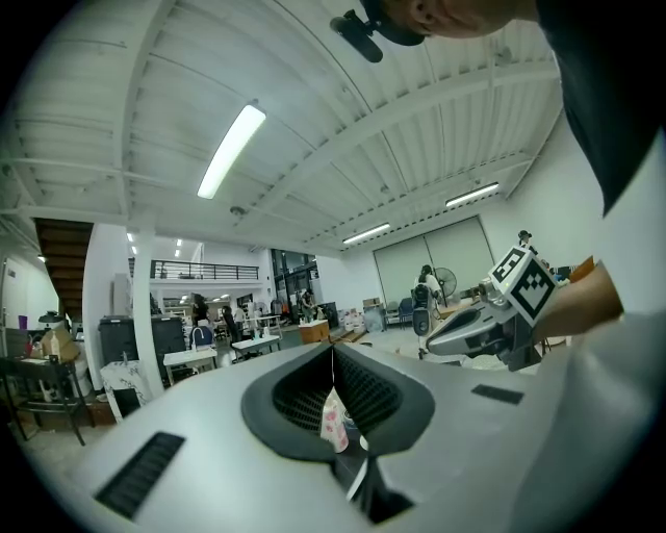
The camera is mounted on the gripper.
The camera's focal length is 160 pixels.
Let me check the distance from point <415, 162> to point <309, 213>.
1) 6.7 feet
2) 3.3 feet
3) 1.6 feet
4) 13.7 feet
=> 1
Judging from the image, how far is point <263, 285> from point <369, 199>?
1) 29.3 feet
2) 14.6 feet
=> 2
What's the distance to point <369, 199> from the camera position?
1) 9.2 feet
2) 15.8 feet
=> 1
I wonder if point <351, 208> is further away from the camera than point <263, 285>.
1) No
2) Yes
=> 1
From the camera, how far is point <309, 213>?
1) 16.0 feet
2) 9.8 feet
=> 2
